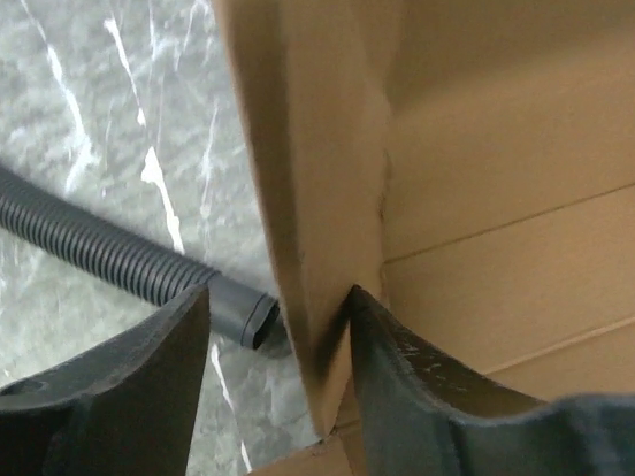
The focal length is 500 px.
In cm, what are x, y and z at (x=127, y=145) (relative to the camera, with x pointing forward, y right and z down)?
(26.0, -10.1, -4.9)

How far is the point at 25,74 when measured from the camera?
0.942 ft

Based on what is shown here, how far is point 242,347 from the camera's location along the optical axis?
0.681 feet

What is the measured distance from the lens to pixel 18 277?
224mm

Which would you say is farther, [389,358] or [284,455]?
[284,455]

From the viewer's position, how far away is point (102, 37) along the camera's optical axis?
30.1 centimetres

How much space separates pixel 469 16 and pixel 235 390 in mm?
157

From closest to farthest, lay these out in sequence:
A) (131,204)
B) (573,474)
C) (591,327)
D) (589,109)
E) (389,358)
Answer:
(573,474), (389,358), (589,109), (591,327), (131,204)

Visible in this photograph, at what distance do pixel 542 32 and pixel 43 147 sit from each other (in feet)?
0.794

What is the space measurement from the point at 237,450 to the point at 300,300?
0.329 feet

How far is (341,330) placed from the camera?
0.524ft

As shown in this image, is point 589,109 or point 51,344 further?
point 51,344

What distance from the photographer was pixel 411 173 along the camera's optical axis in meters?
0.181

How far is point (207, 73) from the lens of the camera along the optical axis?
11.19 inches

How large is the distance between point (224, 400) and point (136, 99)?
0.576ft

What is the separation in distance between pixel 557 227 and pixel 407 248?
72mm

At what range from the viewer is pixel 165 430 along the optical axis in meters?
0.098

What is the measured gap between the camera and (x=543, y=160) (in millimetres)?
200

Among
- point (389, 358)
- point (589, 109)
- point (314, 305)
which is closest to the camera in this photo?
point (389, 358)

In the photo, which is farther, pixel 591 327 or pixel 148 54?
pixel 148 54

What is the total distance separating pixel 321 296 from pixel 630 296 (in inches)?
6.23

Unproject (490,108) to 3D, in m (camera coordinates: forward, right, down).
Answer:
(0.169, 0.058, -0.043)

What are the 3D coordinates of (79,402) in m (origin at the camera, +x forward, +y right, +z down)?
(0.064, -0.031, 0.022)
